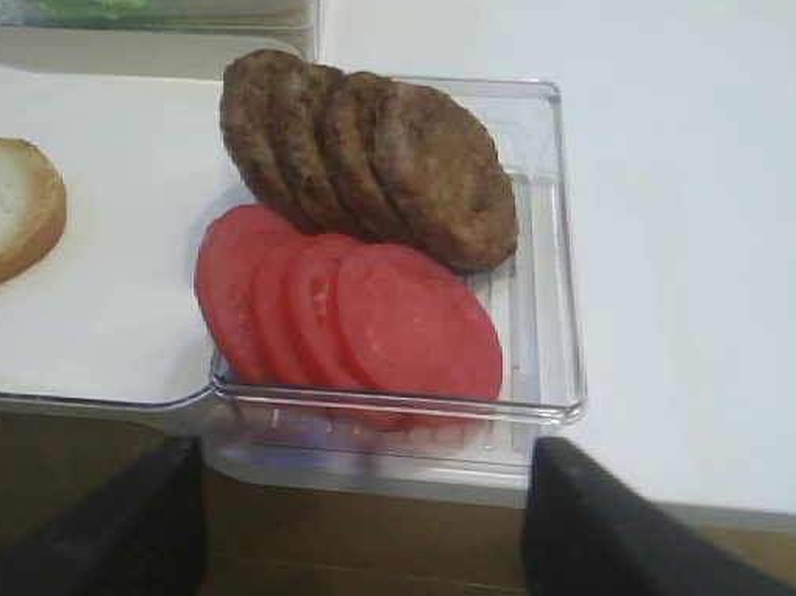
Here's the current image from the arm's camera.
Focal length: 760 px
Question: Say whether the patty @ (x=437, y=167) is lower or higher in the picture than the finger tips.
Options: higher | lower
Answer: higher

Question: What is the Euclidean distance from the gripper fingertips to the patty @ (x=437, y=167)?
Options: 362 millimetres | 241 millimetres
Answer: 241 millimetres

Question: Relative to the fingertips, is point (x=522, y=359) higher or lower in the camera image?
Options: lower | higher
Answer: higher

